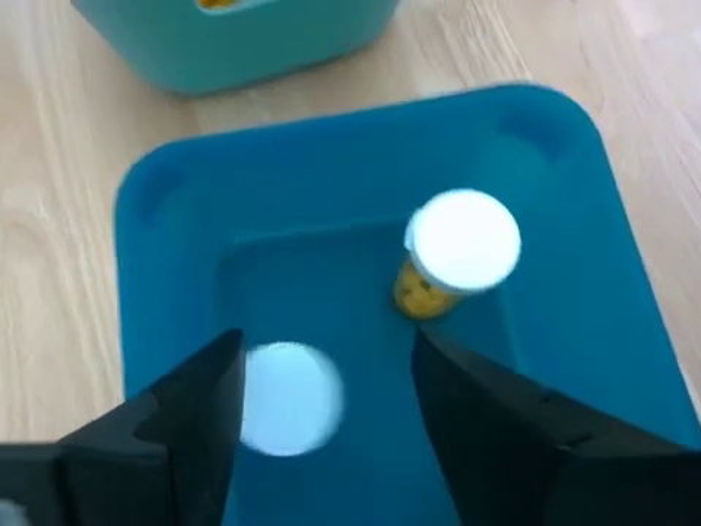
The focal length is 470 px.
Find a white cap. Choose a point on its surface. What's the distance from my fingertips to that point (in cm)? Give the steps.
Where the fingertips would meet: at (328, 345), depth ≈ 10.9 cm
White cap: at (463, 233), depth ≈ 11.7 cm
Ahead = object depth − fingertip depth = 11.7 − 10.9 = 0.8 cm
Right of the fingertips ≈ 3.4 cm
Down from the fingertips ≈ -2.6 cm
Total distance = √(ahead² + right² + down²) = √(0.8² + 3.4² + (-2.6)²) = 4.4 cm
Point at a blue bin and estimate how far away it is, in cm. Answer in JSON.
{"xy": [262, 212], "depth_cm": 16.7}
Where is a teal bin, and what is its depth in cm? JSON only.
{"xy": [197, 50], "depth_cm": 17.0}
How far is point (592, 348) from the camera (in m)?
0.124
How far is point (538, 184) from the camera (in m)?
0.135
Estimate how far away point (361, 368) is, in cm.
17.2
